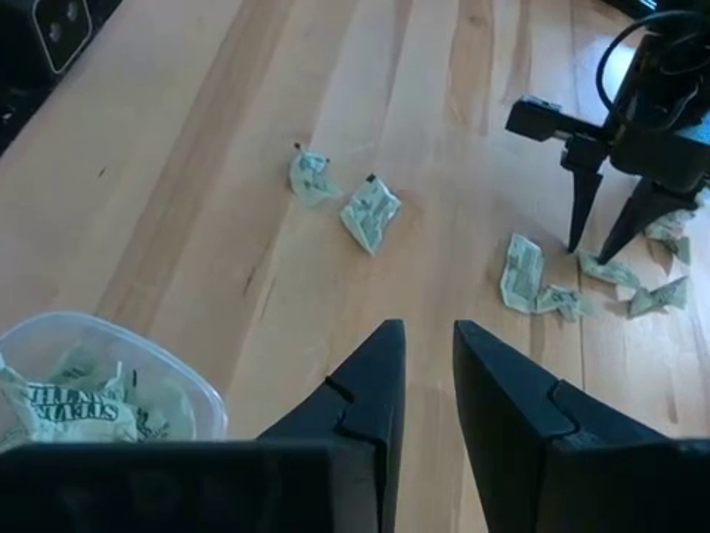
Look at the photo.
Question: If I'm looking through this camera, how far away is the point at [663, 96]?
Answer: Estimated at 0.274 m.

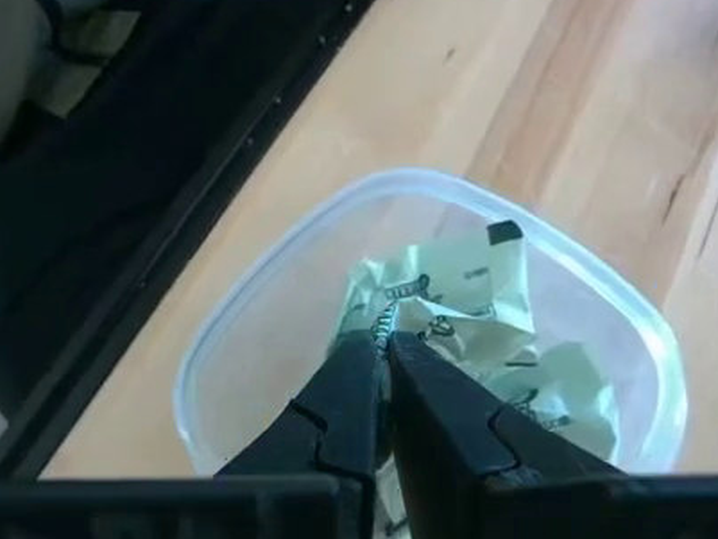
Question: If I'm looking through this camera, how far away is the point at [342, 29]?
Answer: Estimated at 0.242 m.

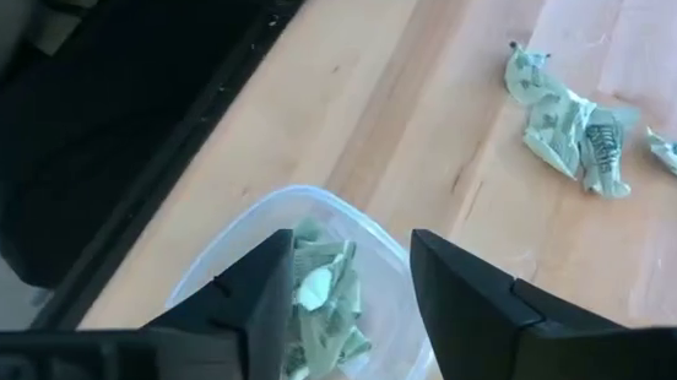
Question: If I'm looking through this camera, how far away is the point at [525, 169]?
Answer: Estimated at 0.222 m.

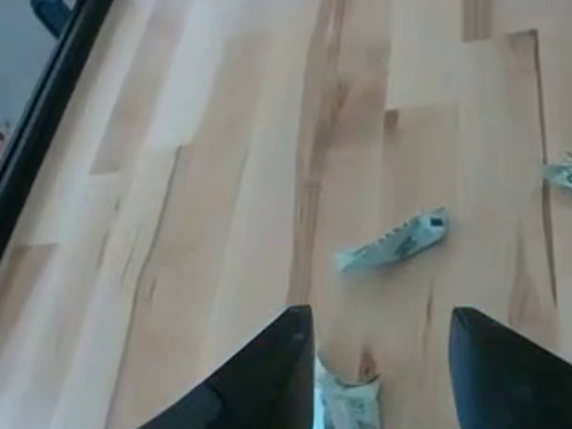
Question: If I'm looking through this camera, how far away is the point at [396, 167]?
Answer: Estimated at 0.318 m.

